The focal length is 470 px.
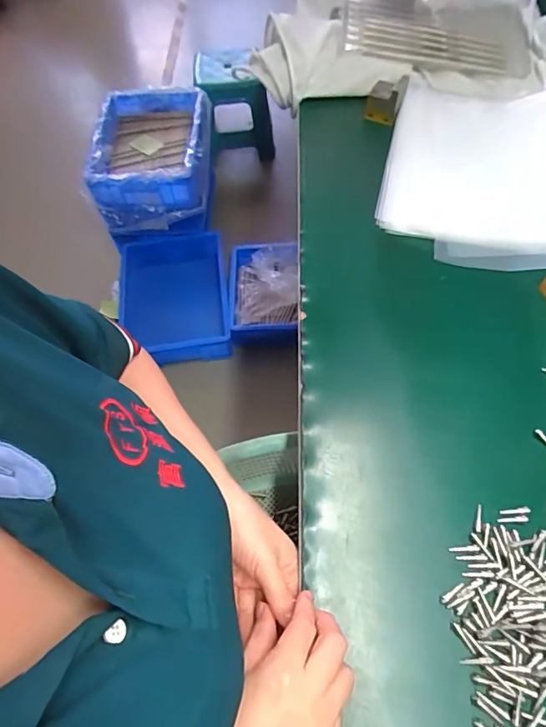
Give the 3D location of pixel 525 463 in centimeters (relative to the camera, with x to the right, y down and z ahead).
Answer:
(23.0, 9.1, 42.6)

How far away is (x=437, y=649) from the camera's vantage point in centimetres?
35.9

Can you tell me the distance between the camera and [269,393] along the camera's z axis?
4.092 feet

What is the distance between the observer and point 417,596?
1.238 ft

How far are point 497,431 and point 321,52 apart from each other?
0.558 m

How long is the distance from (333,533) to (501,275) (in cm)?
33.9

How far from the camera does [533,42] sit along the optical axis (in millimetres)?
651

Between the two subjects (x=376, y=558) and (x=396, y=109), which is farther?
(x=396, y=109)

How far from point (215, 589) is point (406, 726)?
198 millimetres

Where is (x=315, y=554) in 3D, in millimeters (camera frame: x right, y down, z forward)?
(35, 160, 391)

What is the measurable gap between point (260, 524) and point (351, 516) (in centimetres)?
8.9

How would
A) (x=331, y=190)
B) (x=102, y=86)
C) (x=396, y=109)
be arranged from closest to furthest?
1. (x=396, y=109)
2. (x=331, y=190)
3. (x=102, y=86)

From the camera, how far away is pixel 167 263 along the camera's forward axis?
133.3cm

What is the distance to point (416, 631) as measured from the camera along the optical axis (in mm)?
366

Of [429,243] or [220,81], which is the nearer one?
[429,243]

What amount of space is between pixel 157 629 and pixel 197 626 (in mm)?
24

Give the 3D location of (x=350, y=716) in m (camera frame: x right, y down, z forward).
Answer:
(0.056, 0.256, 0.339)

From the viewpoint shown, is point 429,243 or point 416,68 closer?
point 429,243

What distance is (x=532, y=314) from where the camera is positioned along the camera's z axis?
1.631 ft

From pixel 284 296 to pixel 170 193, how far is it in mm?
385

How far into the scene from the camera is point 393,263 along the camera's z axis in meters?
0.550

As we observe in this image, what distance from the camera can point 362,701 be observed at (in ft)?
1.131

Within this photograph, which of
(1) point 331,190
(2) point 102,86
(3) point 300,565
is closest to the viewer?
(3) point 300,565
